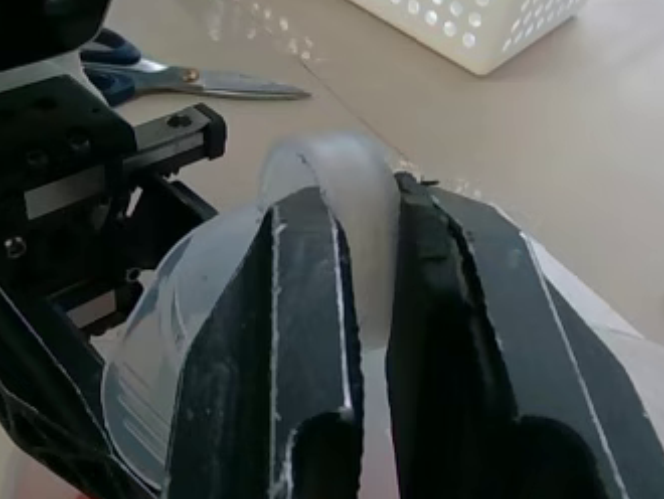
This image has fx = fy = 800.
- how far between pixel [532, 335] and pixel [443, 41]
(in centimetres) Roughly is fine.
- roughly 41 centimetres
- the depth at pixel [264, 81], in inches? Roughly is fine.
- roughly 16 inches
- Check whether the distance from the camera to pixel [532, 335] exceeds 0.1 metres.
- no
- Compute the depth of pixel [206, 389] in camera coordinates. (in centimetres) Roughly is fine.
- roughly 7 centimetres
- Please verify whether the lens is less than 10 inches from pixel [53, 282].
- yes
